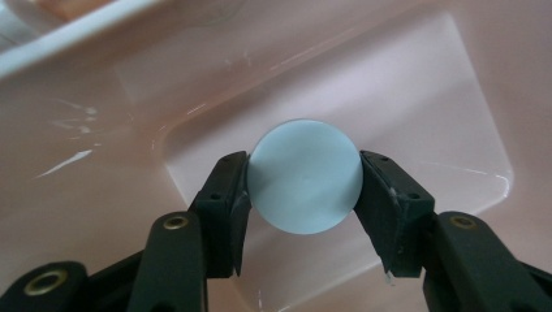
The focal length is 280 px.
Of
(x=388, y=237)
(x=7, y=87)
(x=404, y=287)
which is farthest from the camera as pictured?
(x=404, y=287)

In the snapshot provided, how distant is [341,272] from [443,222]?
14.3 cm

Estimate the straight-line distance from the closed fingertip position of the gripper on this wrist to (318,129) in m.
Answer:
0.025

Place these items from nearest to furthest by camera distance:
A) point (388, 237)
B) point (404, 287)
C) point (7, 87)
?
point (388, 237) < point (7, 87) < point (404, 287)

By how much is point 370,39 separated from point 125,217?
0.192 metres

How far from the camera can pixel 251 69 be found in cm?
17.3

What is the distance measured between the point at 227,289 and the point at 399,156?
0.146 m

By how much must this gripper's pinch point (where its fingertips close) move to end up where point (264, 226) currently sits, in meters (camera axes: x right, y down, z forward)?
(-0.017, 0.039, 0.074)

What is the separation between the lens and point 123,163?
0.575ft

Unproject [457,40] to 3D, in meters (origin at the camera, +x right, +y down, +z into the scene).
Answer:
(0.116, -0.074, 0.179)

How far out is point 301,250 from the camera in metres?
0.191

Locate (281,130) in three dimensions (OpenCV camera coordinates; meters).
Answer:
(0.002, -0.009, 0.095)

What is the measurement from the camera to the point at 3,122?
16.7 cm

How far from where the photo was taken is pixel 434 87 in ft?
0.597

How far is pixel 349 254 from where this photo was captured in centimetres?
19.3

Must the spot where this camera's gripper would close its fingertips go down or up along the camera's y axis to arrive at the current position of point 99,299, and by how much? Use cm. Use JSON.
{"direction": "down", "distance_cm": 2.4}

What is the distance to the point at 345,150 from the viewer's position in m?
0.096

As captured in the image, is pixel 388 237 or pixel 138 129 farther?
pixel 138 129

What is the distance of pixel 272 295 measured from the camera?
195 millimetres

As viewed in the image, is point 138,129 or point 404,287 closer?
point 138,129

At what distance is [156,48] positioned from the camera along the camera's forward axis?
0.167 metres

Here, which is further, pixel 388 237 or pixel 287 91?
pixel 287 91

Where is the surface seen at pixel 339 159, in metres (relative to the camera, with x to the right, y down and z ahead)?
(0.021, 0.001, 0.096)

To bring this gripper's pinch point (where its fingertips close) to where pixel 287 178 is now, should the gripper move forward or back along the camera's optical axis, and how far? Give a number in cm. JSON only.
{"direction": "back", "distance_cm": 1.7}

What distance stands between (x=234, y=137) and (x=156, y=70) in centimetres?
6.1

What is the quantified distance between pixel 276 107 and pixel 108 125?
4.07 inches

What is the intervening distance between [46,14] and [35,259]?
0.150 metres
